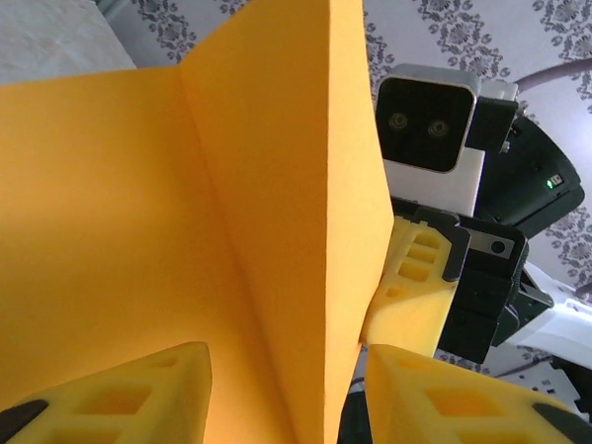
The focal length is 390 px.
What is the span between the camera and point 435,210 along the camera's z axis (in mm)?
202

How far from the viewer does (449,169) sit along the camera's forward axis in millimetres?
186

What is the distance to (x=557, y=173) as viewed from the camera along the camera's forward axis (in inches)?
9.21

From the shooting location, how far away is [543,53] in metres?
0.602

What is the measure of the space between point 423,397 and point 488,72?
0.682 m

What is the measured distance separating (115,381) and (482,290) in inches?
6.79

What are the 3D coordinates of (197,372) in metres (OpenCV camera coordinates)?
(-0.021, 0.032, 0.082)

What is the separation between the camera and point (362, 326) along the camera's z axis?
0.132 metres

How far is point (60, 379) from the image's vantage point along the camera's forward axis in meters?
0.094

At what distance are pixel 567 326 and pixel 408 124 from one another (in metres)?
0.251

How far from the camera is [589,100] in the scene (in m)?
0.602

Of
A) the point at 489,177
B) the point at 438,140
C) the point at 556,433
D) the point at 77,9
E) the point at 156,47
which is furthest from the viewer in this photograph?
the point at 156,47

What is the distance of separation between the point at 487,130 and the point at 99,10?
734 mm

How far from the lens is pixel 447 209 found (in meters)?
0.207

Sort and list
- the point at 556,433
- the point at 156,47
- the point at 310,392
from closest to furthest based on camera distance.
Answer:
the point at 556,433, the point at 310,392, the point at 156,47

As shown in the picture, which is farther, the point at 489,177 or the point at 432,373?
the point at 489,177

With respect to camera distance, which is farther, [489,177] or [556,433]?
[489,177]

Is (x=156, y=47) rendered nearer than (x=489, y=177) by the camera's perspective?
No

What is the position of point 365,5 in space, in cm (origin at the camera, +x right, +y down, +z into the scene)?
(11.3, -35.5, 63.5)

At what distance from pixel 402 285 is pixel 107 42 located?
0.688 meters

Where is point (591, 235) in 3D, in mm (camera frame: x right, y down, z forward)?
(492, 23, 654)

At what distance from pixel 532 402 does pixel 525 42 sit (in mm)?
694

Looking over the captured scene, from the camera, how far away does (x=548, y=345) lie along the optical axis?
1.083 ft
